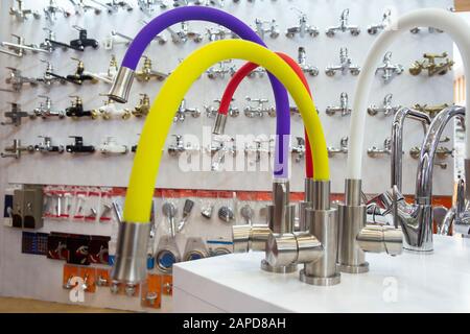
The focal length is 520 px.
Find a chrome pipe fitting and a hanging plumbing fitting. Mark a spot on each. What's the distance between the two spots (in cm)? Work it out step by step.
Chrome pipe fitting: at (132, 253), depth ≈ 66.0 cm
Hanging plumbing fitting: at (431, 65), depth ≈ 186.8 cm
Gap in the image plane ≈ 95.6 cm
Depth gap = 186.8 - 66.0 = 120.8 cm
Total distance = sqrt(gap in the image plane^2 + depth gap^2) = sqrt(95.6^2 + 120.8^2) = 154.1 cm
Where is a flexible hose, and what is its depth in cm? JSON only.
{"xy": [179, 92], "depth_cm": 67.3}
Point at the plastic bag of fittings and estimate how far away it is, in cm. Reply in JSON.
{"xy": [106, 206], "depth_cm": 215.7}
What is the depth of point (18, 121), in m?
2.329
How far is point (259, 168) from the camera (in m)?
2.026
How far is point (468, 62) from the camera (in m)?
0.771
